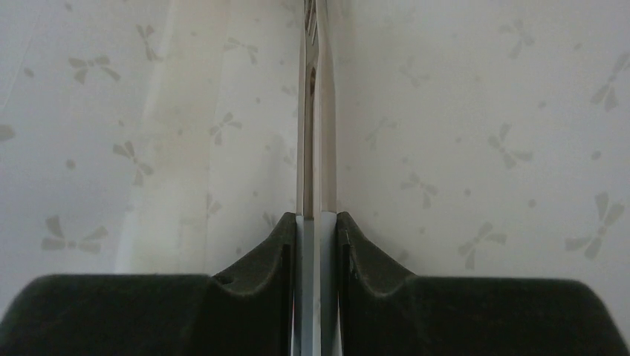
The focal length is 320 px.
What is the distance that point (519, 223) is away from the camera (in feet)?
0.487

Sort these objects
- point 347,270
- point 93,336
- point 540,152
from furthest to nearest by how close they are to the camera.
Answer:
point 540,152, point 347,270, point 93,336

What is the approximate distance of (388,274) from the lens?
0.077m

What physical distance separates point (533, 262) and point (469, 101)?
3.18 inches

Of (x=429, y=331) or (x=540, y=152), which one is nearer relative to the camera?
(x=429, y=331)

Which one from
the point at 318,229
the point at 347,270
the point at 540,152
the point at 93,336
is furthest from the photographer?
the point at 540,152

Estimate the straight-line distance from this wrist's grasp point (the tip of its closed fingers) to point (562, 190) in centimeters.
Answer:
11.0

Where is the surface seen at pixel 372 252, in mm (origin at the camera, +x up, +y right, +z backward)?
(-20, 15, -94)

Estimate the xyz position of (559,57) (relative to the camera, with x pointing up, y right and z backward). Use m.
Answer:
(0.056, 0.106, -0.141)

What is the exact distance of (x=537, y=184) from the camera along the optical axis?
0.145 m

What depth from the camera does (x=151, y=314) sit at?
32mm

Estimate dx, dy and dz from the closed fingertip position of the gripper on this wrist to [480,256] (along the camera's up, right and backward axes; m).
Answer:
(-0.020, 0.079, -0.005)

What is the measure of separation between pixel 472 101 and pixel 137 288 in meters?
0.162

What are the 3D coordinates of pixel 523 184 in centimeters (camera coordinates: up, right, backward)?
(-0.1, 9.4, -14.8)

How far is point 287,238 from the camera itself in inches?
4.15

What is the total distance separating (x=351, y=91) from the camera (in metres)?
0.168

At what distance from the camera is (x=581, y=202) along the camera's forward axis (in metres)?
0.139

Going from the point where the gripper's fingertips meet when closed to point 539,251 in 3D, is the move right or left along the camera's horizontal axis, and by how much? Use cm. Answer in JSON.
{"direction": "right", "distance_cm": 10.2}

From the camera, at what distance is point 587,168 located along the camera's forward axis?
13.8 centimetres

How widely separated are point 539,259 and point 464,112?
7.7 centimetres

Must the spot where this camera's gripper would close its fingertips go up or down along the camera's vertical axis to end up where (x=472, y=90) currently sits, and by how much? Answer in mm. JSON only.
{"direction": "up", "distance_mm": 61}

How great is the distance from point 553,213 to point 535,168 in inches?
0.84

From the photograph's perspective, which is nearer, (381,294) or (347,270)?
(381,294)

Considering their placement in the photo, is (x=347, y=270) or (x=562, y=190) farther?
(x=562, y=190)

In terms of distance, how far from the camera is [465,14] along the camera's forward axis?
15.6 centimetres

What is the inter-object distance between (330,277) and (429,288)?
3.34 inches

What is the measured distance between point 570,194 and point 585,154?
0.018 meters
